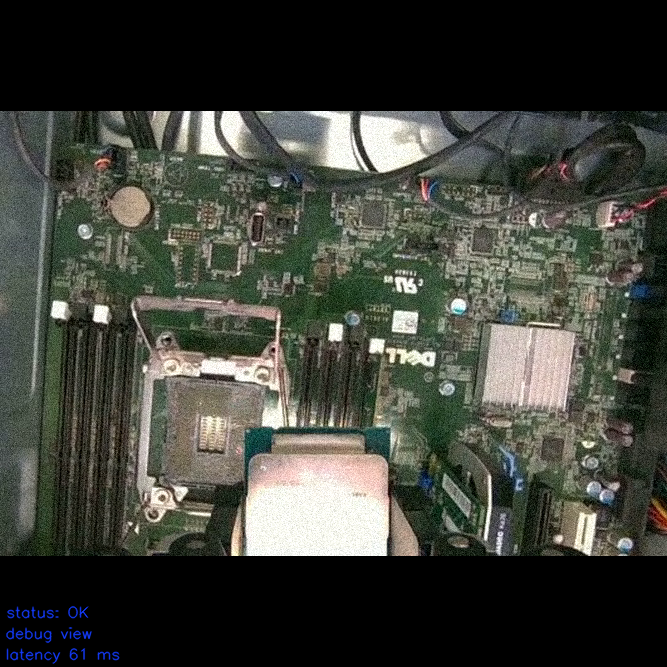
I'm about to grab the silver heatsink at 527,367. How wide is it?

4.7 cm

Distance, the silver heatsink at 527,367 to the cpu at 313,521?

16.1 cm

